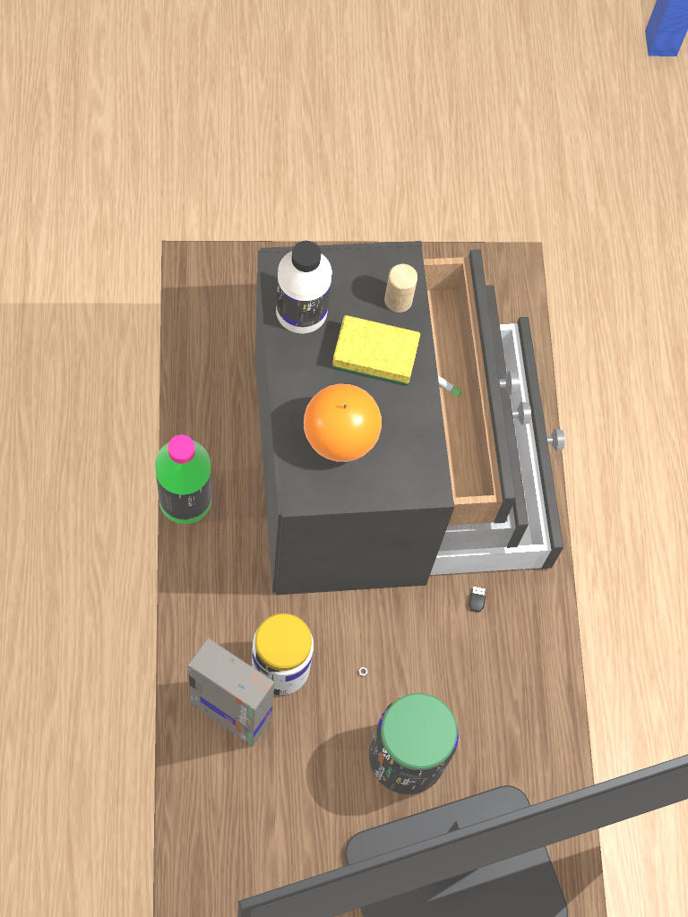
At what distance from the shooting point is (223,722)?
5.796ft

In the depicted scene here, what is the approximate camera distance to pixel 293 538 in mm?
1675

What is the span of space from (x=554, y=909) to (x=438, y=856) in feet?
1.277

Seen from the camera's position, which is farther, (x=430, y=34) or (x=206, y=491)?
(x=430, y=34)

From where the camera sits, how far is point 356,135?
2914 millimetres

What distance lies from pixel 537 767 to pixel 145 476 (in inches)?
41.33

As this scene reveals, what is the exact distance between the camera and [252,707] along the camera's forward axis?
1622mm

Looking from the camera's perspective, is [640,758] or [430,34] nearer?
[640,758]

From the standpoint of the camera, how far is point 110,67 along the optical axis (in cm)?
293.8

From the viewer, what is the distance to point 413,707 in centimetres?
167.1

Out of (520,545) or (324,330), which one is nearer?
(324,330)

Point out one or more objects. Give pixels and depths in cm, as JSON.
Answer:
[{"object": "jar", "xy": [283, 652], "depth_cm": 170.6}]

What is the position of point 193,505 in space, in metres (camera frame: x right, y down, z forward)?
(-0.178, 0.055, 1.829)

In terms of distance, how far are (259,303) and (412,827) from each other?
618 millimetres

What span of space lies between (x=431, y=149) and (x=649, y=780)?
1768 mm

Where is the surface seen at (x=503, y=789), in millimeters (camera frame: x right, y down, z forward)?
(181, 378, 1769)

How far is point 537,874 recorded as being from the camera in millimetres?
1734

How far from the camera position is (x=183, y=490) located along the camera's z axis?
5.835ft
